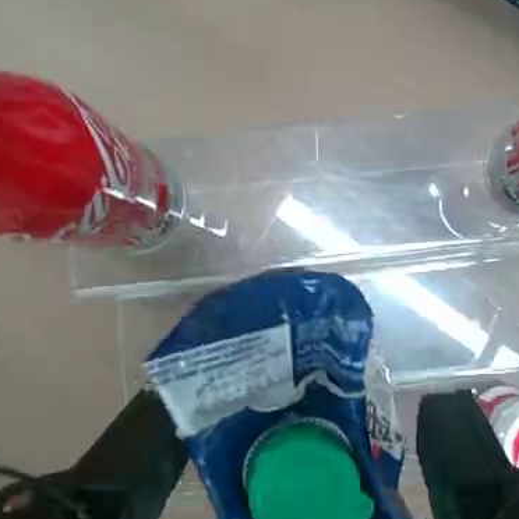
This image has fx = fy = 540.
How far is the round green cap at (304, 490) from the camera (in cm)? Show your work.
Physical span ~ 3.0 cm
Endpoints: (252, 517), (356, 465)
Span in pixels = sqrt((356 - 252)**2 + (517 - 465)**2) = 116 px
Depth = focal length * physical span / span in pixels = 540 * 3.0 / 116 = 14.0 cm
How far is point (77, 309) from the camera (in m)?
0.420
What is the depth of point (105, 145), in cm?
17.8
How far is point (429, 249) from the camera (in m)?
0.289
